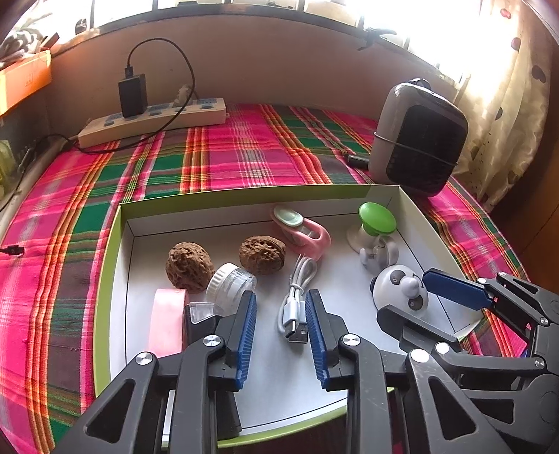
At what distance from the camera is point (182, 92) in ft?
1.00

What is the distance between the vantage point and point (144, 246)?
15.1 centimetres

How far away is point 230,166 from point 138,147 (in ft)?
0.49

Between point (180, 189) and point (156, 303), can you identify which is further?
point (180, 189)

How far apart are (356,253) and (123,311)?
7.01 inches

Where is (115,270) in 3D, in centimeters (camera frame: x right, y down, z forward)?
(-10.2, 2.5, 11.3)

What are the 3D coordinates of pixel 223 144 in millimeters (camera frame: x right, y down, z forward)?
(-73, -107, 275)

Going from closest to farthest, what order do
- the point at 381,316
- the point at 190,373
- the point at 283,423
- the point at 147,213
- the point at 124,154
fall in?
the point at 190,373
the point at 283,423
the point at 381,316
the point at 147,213
the point at 124,154

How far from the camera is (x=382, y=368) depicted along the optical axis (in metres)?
0.06

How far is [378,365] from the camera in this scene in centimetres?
6.1

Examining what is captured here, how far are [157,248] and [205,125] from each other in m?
0.24

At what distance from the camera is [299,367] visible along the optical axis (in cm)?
11.3

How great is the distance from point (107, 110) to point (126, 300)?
41.9 cm

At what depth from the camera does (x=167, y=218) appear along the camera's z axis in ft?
0.50

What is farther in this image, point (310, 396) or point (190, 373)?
point (310, 396)

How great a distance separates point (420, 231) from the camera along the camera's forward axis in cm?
17.7

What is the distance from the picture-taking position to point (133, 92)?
0.25 m
